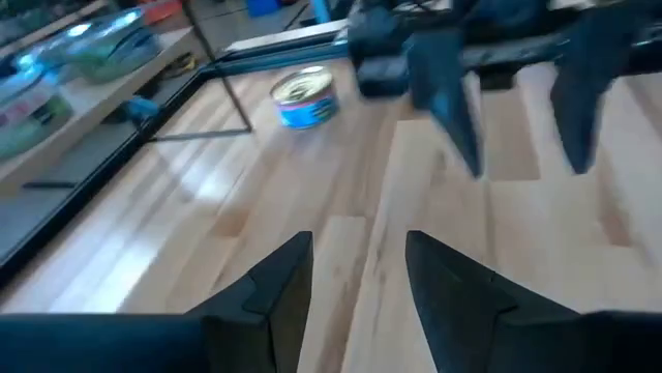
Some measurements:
<question>Which is nearer to us in this shot, the spot at pixel column 304, row 76 or the spot at pixel column 145, row 116? Tell me briefly.</question>
<answer>Closer: the spot at pixel column 304, row 76</answer>
<question>Which is nearer to us in this shot, the spot at pixel column 465, row 269 or the spot at pixel column 294, row 85? Tell me briefly.</question>
<answer>Closer: the spot at pixel column 465, row 269</answer>
<question>Depth to the spot at pixel column 509, row 109, please. [centimeters] Roughly is fine. Tell me briefly.</question>
<answer>About 35cm from the camera.</answer>
<question>Estimate the distance from the camera to the spot at pixel column 645, row 78. [centimeters] Roughly is fine. Tell me briefly.</question>
<answer>Somewhere near 32cm.</answer>
<question>Could you estimate how far the spot at pixel column 401, row 193 is from the camera? [centimeters] Roughly is fine. Answer in a sentence.</question>
<answer>It's roughly 31cm from the lens.</answer>
